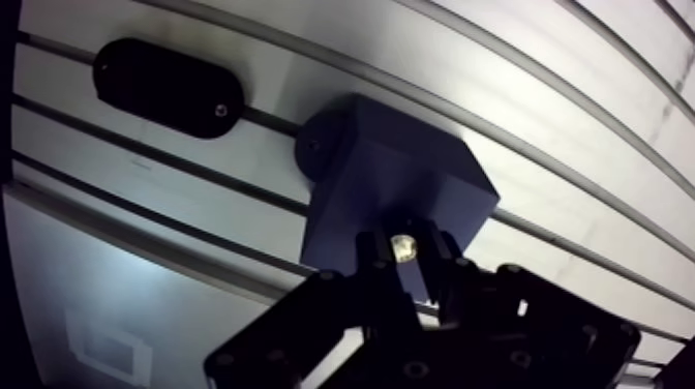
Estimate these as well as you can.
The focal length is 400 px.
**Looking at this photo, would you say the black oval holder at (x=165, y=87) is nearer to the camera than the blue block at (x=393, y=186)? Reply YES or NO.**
NO.

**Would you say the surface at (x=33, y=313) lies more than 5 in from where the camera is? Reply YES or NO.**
YES.

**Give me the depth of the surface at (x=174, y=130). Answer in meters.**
0.240 m.

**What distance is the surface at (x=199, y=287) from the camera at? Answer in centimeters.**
28.7 cm.

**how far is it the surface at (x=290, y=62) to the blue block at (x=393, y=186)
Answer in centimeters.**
10.0 cm.

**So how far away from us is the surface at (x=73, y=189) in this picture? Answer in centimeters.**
26.3 cm.

